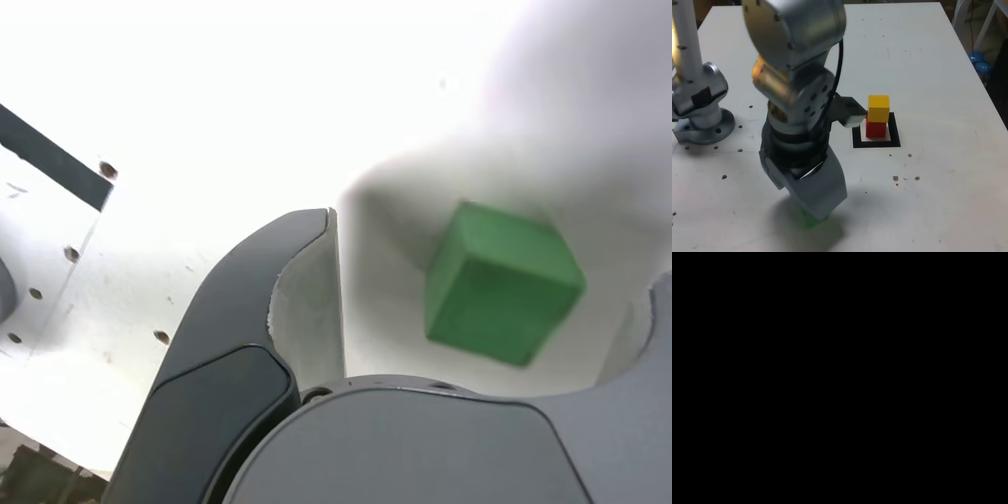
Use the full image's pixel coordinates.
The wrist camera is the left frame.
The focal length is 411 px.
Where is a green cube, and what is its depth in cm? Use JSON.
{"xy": [503, 285], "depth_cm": 12.9}
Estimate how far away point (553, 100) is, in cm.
13.5
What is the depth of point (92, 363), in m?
0.273
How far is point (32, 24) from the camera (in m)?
0.157
